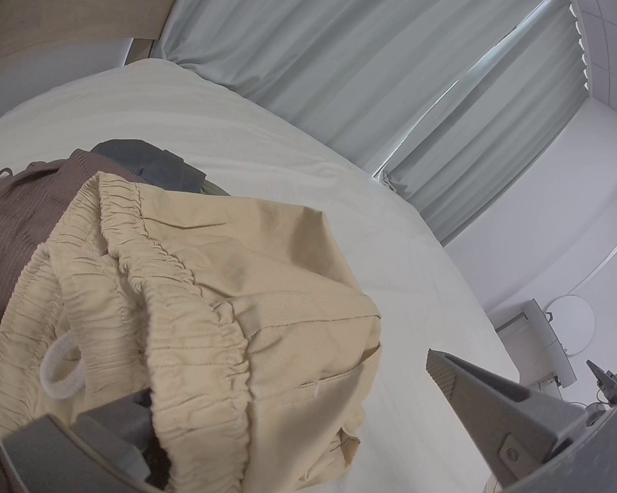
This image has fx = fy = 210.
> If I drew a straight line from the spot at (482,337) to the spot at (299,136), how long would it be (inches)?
About 45.5 in, straight-line.
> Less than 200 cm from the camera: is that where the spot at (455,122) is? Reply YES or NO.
YES.
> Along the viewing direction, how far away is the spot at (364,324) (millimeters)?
I'd say 117 mm.
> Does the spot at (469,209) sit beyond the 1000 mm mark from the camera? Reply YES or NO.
YES.
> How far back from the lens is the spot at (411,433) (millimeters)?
The depth is 196 mm.
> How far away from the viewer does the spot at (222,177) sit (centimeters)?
Close to 33.1 cm.
